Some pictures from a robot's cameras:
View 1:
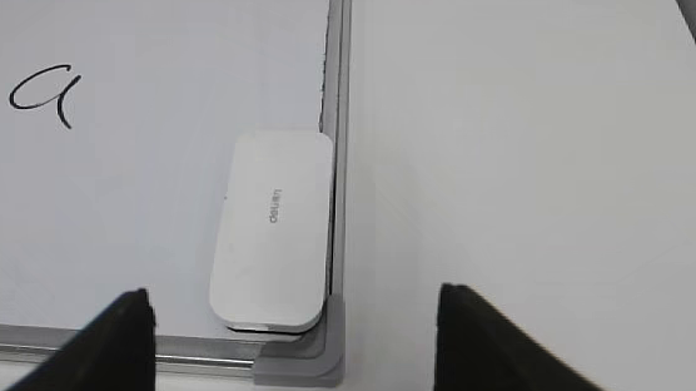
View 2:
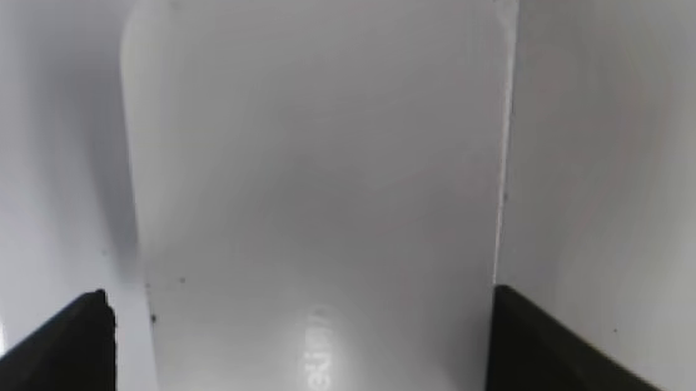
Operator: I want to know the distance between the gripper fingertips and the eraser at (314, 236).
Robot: 24 millimetres
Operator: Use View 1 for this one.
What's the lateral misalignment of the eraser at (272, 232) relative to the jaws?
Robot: left 8 millimetres
